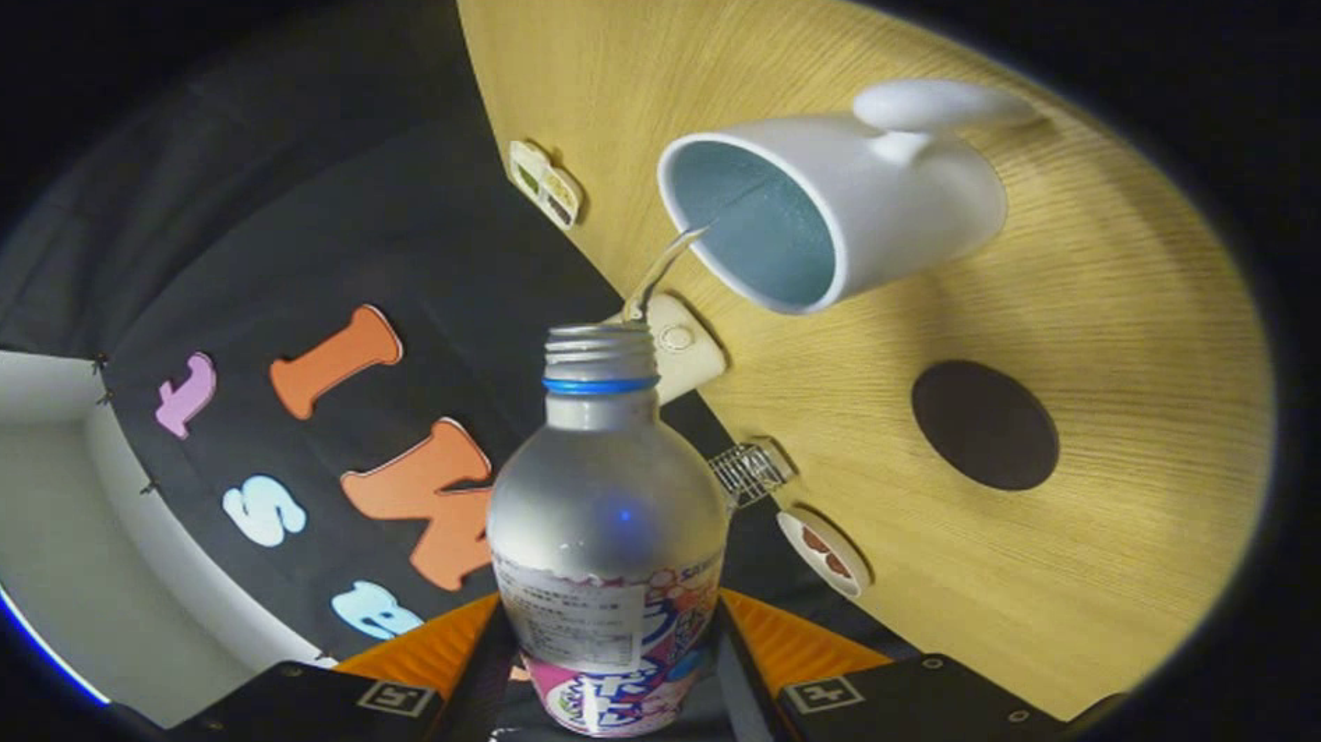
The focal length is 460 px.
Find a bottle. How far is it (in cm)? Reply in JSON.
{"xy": [607, 508], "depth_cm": 9.2}
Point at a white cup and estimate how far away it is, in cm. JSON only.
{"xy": [873, 201], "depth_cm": 7.7}
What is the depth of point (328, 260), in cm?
64.0
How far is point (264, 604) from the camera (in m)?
0.855
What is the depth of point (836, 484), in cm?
40.0
